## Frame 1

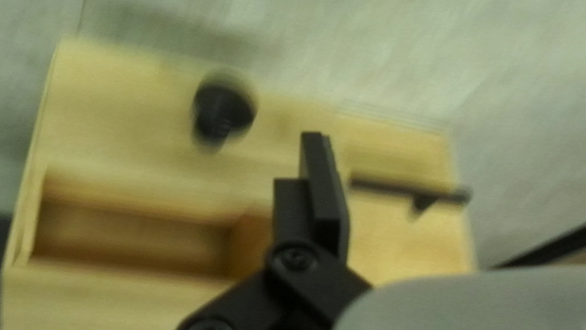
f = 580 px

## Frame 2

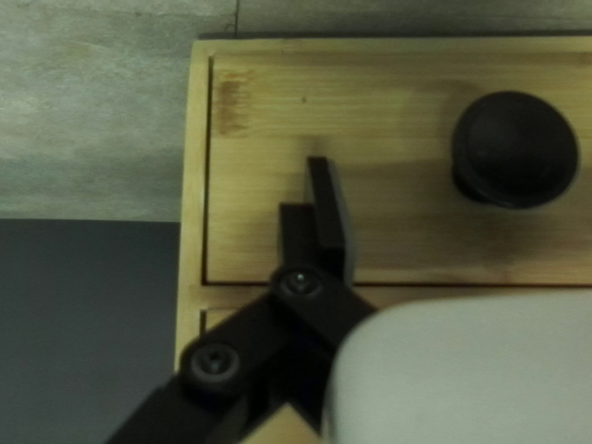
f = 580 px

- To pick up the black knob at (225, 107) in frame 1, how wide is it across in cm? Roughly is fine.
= 3
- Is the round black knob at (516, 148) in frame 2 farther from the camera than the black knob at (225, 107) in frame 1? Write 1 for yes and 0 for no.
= 0
